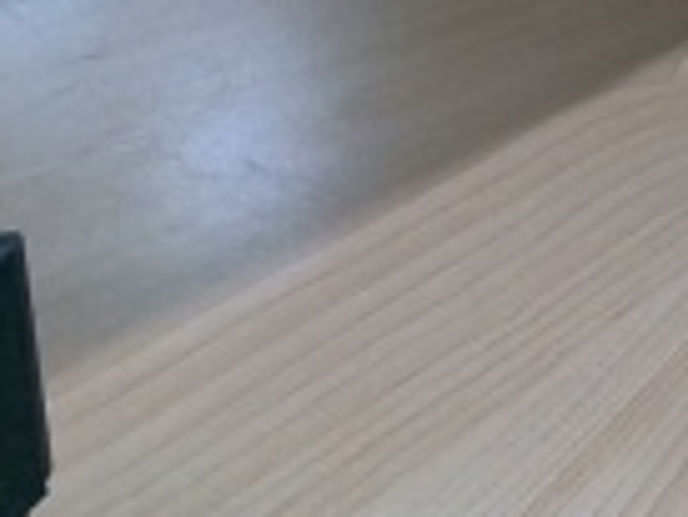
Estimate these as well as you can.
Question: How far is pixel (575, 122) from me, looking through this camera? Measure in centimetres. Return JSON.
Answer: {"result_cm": 40.3}

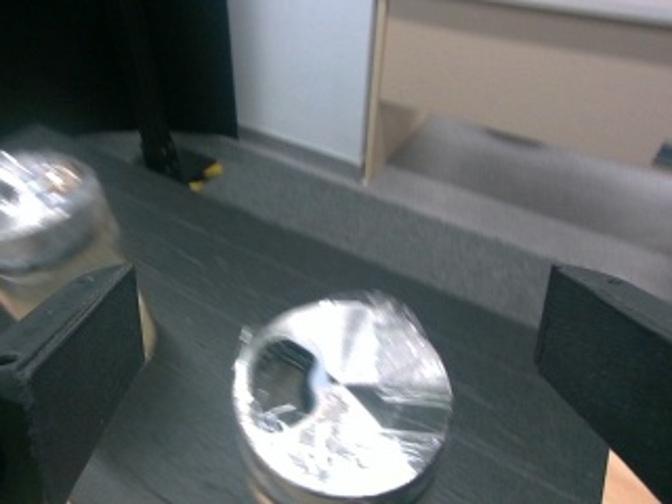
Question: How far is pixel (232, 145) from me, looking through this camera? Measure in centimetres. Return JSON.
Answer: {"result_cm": 198.6}

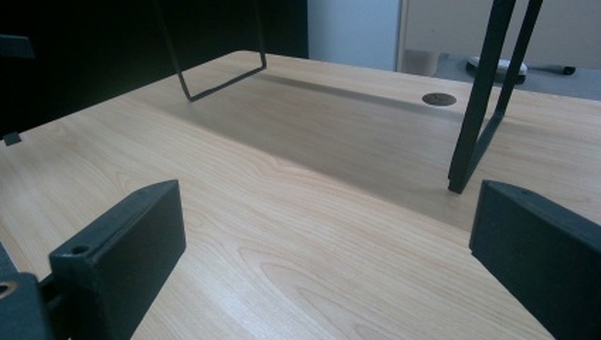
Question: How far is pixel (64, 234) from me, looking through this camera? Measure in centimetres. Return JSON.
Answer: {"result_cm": 34.5}

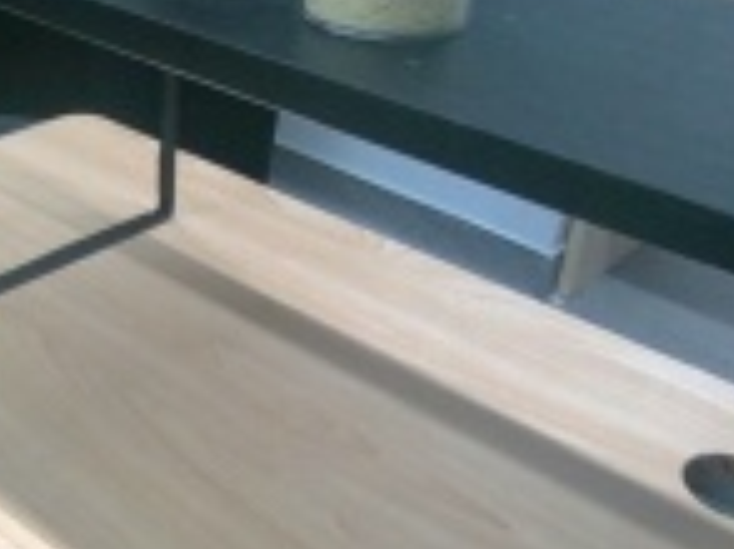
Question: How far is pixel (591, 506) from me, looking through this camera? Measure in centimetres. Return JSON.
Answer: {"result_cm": 54.9}

